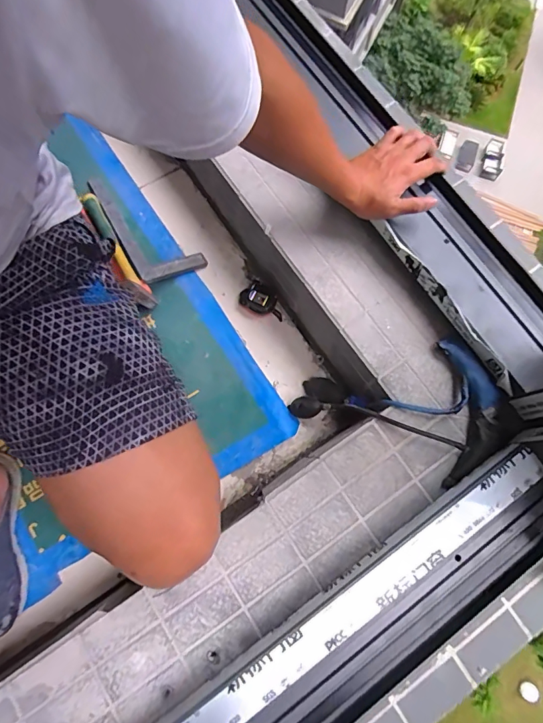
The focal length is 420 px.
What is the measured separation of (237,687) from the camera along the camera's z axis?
1.573 feet

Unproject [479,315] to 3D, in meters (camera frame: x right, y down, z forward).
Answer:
(0.304, -0.068, 0.608)

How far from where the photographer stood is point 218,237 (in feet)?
2.871

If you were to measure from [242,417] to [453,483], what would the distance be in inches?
14.89

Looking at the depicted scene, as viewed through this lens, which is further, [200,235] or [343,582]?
[200,235]

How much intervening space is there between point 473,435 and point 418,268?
0.864ft

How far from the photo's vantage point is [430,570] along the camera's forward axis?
0.525 m

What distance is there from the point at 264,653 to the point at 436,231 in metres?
0.631

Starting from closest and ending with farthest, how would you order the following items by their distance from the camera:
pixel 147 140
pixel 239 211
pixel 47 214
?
pixel 147 140 < pixel 47 214 < pixel 239 211

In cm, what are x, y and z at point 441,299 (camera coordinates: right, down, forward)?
(25.7, -9.3, 62.8)

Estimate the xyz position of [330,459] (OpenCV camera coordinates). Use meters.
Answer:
(0.087, 0.144, 0.615)

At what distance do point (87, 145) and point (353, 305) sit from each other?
681 millimetres

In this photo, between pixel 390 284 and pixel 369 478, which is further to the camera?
pixel 390 284

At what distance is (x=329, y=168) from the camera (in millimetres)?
490

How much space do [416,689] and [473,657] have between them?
3.37 inches

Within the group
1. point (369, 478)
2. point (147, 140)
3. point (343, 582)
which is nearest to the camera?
point (147, 140)

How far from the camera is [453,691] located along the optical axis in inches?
21.38

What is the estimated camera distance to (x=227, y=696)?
0.478m

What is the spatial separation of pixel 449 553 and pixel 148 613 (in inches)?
15.83

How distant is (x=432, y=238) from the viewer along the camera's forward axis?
650 mm

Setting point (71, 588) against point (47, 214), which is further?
point (71, 588)

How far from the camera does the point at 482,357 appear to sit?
2.042ft

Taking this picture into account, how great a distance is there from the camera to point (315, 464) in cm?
61.7
